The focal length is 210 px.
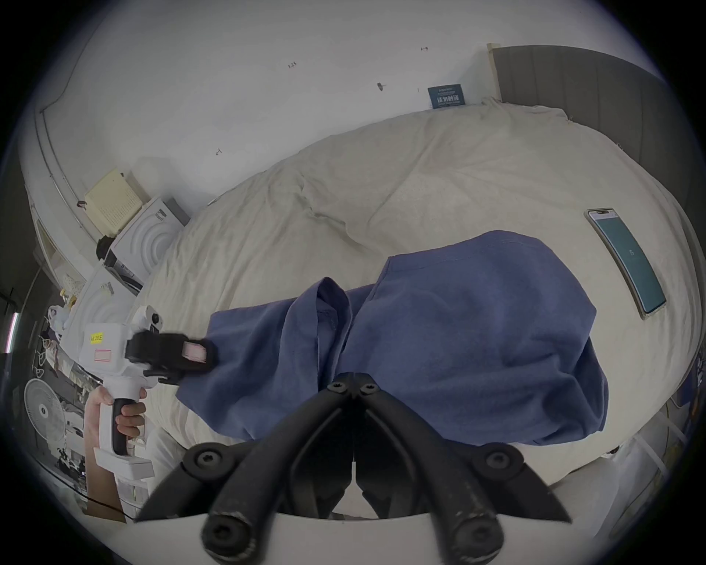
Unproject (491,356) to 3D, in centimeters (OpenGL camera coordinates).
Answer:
(9.1, -4.9, -11.3)

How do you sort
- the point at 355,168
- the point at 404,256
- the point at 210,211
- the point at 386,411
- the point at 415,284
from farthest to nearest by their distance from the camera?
the point at 210,211, the point at 355,168, the point at 404,256, the point at 415,284, the point at 386,411

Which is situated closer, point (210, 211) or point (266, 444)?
point (266, 444)

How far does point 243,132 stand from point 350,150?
806mm

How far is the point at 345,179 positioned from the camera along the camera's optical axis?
405mm

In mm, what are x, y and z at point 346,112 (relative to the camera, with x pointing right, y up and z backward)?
(-31, 838, -807)

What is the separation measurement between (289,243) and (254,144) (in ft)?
3.38

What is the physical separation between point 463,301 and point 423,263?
0.06 metres

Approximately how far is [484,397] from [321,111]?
1.18 metres

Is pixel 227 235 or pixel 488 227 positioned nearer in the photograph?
pixel 488 227

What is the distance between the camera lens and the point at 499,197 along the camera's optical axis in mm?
227

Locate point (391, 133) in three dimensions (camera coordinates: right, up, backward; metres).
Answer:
(0.125, 0.480, -0.555)

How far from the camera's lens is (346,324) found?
173 mm

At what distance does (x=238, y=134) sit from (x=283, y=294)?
1.18 m

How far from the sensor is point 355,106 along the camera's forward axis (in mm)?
783

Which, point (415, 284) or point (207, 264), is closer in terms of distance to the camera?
point (415, 284)

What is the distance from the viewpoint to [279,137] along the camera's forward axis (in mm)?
903

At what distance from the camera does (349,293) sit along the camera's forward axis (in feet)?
0.67

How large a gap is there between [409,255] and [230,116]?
1.28 m

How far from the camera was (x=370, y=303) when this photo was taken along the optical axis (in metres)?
0.18

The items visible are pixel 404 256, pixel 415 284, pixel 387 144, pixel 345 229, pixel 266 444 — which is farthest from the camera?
pixel 387 144

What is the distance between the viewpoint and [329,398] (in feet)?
0.25

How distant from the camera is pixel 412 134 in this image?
1.571 feet
